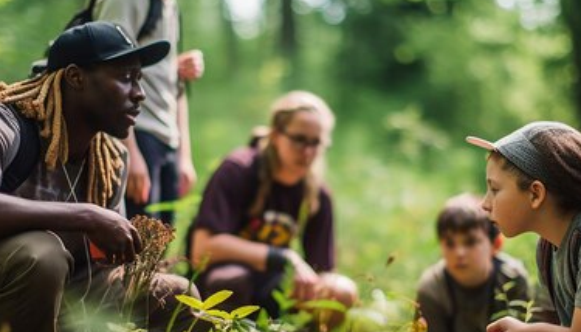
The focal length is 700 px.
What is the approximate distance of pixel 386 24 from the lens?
15792mm

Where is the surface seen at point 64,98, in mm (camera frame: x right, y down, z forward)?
(-838, -249, 2634)

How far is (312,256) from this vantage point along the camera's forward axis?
4.49m

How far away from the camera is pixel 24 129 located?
2.47 m

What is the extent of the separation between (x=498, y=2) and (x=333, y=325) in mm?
11496

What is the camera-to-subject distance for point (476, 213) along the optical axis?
3.90 m

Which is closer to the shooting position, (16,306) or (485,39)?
(16,306)

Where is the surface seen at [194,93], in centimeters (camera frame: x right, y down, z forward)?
(-215, -161, 1587)

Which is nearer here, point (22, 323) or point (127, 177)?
point (22, 323)

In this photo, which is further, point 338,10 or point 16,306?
point 338,10

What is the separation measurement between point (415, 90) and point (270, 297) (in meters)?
12.3

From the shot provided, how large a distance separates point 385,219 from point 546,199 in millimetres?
5398

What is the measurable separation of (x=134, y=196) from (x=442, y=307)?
1.73m

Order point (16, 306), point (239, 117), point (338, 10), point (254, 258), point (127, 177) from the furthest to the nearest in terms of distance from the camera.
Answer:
point (338, 10) > point (239, 117) > point (254, 258) > point (127, 177) > point (16, 306)

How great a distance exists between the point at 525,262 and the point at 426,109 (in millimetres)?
11200

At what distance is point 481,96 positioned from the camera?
1494cm

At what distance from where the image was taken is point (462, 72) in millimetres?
14641

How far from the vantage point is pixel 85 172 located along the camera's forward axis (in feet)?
8.98

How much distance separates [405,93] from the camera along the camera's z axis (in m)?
15.9

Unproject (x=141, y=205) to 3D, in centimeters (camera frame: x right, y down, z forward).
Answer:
(-75, 20, 356)

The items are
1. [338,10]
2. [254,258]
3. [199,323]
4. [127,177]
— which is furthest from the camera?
[338,10]

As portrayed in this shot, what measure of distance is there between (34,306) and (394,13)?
14.8 metres

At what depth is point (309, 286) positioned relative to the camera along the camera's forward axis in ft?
12.1
